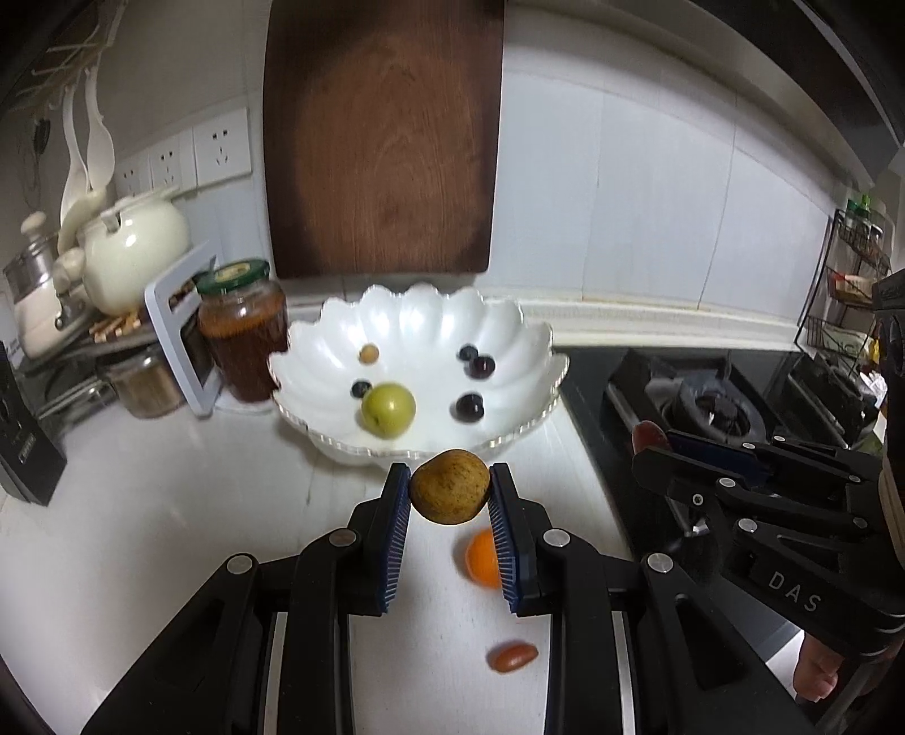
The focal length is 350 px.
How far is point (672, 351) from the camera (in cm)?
45.7
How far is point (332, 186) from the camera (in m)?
0.334
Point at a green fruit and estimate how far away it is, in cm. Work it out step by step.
Location: (388, 409)
Opposite edges: (388, 383), (388, 438)
Span in pixels = 438 - 383 = 55 px
True span ≈ 4.9 cm
Depth = focal length · true span / span in pixels = 350 · 4.9 / 55 = 31.2 cm
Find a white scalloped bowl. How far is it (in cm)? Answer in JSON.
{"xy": [317, 351], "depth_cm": 37.1}
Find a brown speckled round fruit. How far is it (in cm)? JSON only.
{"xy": [450, 493], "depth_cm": 10.5}
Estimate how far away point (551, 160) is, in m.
0.357
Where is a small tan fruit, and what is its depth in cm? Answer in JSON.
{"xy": [368, 354], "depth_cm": 40.0}
